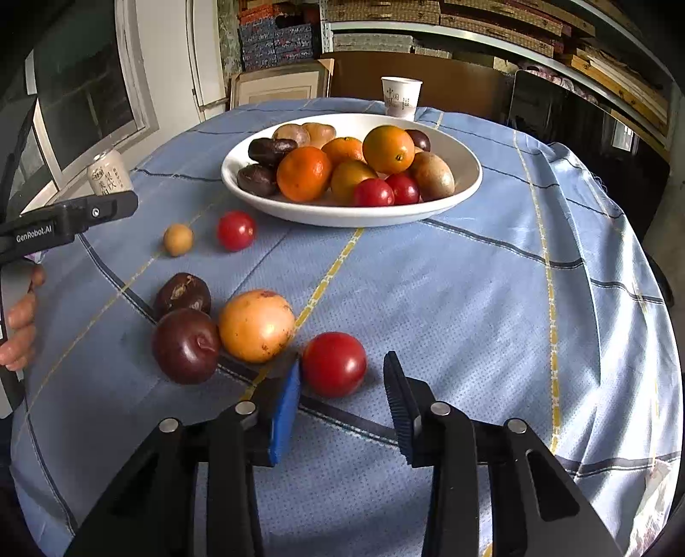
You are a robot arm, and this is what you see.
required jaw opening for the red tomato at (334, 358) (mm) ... 29
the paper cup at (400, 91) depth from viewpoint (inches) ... 13.7
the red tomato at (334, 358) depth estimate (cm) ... 11.1
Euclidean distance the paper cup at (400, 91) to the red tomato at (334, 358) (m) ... 0.450
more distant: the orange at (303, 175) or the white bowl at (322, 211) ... orange
